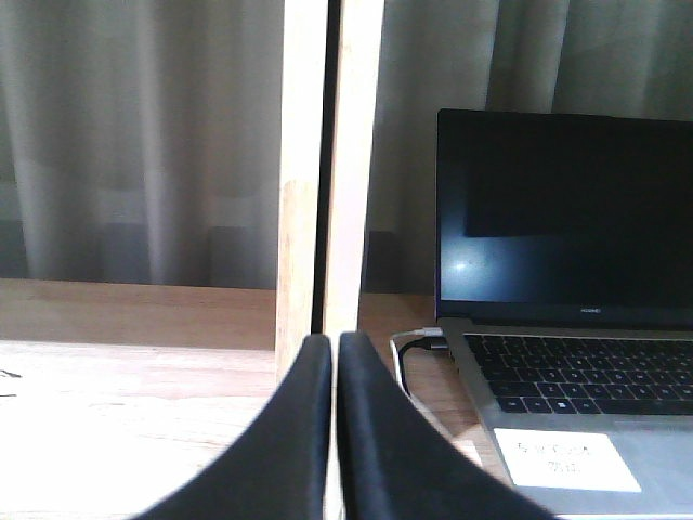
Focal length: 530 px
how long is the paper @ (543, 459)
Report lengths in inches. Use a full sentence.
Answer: The actual length of the paper @ (543, 459) is close to 3.2 in.
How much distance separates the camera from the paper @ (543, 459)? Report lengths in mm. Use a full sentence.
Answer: In camera coordinates, the paper @ (543, 459) has a depth of 352 mm.
